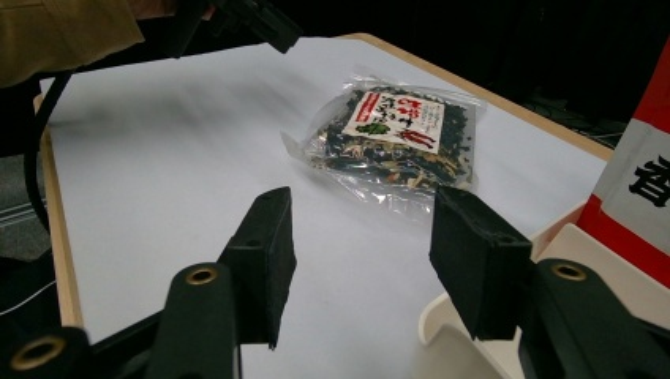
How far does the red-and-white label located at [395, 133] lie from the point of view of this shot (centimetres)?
36.1 cm.
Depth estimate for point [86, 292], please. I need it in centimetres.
23.9 cm.
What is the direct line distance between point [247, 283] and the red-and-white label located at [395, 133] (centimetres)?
31.2 cm.
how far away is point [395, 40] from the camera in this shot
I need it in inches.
60.4 in.
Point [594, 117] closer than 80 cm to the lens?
Nope.
